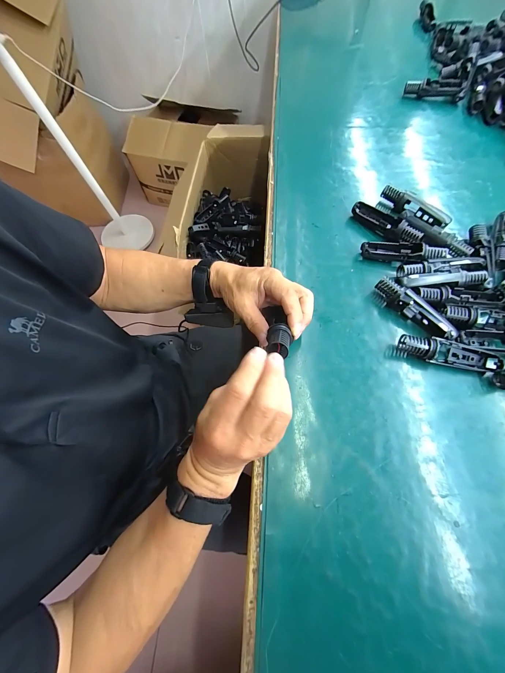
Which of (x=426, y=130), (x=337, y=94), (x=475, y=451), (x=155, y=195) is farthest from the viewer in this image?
(x=155, y=195)

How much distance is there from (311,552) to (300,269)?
366 mm

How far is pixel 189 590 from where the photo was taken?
0.985 m

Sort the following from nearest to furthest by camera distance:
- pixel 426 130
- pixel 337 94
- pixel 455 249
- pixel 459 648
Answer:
pixel 459 648
pixel 455 249
pixel 426 130
pixel 337 94

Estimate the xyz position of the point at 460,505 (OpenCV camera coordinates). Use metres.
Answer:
(0.228, 0.185, 0.278)

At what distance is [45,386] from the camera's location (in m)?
0.215

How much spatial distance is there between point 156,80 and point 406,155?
4.959 ft

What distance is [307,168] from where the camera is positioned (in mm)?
539

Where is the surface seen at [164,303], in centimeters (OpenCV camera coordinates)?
(-13.6, -5.0, 39.1)

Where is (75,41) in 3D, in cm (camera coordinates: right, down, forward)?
(-82.2, -137.5, 118.2)

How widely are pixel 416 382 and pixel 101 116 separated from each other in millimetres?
1878

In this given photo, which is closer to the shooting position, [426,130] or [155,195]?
[426,130]

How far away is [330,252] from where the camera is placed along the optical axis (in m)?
0.426

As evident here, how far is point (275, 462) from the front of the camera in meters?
0.298

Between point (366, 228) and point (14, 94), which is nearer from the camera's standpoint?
point (366, 228)

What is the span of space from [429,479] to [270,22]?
1.534m

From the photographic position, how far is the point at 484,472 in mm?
289

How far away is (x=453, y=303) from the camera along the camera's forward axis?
35.3 cm

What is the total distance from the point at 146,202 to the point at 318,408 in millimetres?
1789

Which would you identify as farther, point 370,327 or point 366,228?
point 366,228

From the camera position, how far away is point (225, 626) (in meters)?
0.793

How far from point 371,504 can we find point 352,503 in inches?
0.84

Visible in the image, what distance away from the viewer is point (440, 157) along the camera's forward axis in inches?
20.17
